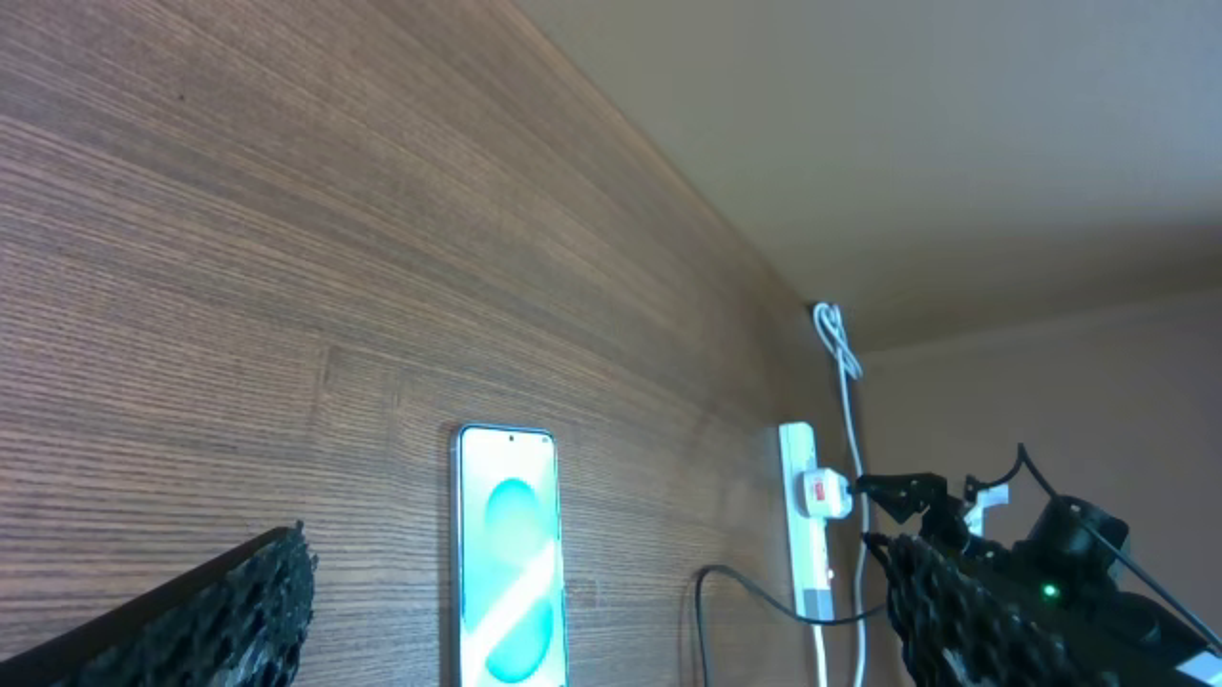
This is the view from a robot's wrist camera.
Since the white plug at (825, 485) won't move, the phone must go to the right in the image to meet it.
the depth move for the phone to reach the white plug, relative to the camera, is farther
